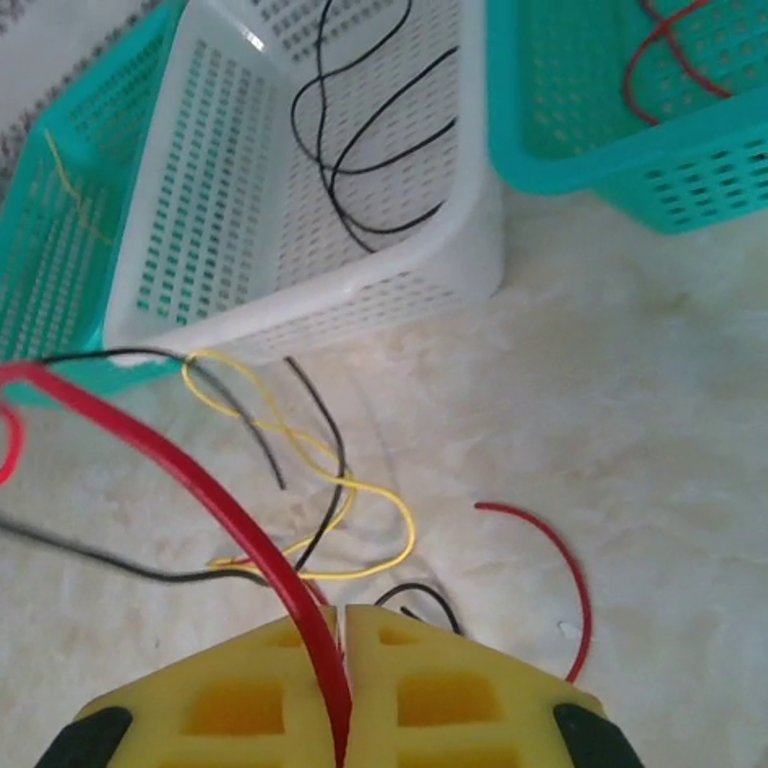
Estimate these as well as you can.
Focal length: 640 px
Which side edge of the image is the white basket located at [239, 260] close to, right or left?
left

If the white basket located at [239, 260] were pushed sideways toward the image's nearest edge, would it go left or right?
left

